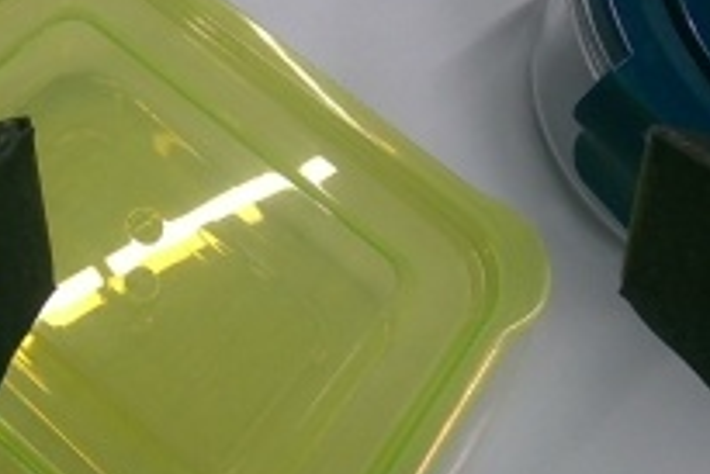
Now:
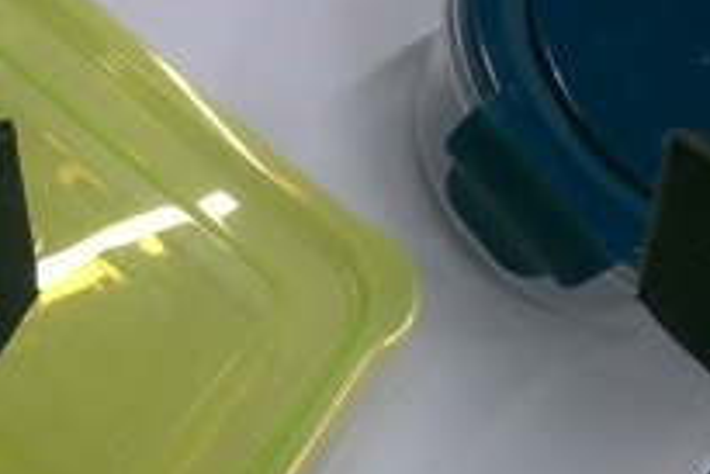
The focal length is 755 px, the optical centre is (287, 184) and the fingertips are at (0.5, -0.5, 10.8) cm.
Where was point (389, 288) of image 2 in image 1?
[517, 267]
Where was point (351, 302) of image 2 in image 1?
[477, 282]
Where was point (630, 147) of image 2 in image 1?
out of view
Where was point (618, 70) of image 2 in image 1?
out of view
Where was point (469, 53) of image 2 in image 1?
[597, 14]
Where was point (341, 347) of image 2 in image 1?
[469, 329]
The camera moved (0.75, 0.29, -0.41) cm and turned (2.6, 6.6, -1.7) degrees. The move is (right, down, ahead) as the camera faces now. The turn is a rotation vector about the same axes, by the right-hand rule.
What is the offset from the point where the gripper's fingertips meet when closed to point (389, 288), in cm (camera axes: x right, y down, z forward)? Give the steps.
In image 1: (517, 267)
Lens distortion: small
Without the rotation = (517, 267) rotated by (-2.6, -6.6, 1.7) degrees = (423, 305)
Shift in x = 423 - 389 = 34 px
Pixels from centre = 423 - 287 = 136 px
Depth = (focal length · move right - pixels from centre · move ahead) / shift = (755 · 0.75 - 136 · (-0.41)) / 34 = (566.25 - (-55.76)) / 34 = 622.01 / 34 = 18.3 cm
Right of the camera = (x - centre x) · depth / focal length = (389 - 287) · 18.3 / 755 = 2.5 cm
Down from the camera = (y - centre y) · depth / focal length = (288 - 184) · 18.3 / 755 = 2.5 cm
Offset = (right, down, depth) - fingertips = (2.5, 2.5, 18.3) - (0.5, -0.5, 10.8) = (2.0, 3.0, 7.5) cm
Between the fingers? no
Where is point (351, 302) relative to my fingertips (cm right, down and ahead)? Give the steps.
In image 1: (477, 282)
Lens distortion: small
Without the rotation = (477, 282) rotated by (-2.6, -6.6, 1.7) degrees = (384, 319)
Shift in x = 384 - 351 = 33 px
Pixels from centre = 384 - 287 = 97 px
Depth = (focal length · move right - pixels from centre · move ahead) / shift = (755 · 0.75 - 97 · (-0.41)) / 33 = (566.25 - (-39.77)) / 33 = 606.02 / 33 = 18.4 cm
Right of the camera = (x - centre x) · depth / focal length = (351 - 287) · 18.4 / 755 = 1.6 cm
Down from the camera = (y - centre y) · depth / focal length = (302 - 184) · 18.4 / 755 = 2.9 cm
Offset = (right, down, depth) - fingertips = (1.6, 2.9, 18.4) - (0.5, -0.5, 10.8) = (1.1, 3.4, 7.6) cm
Between the fingers? no
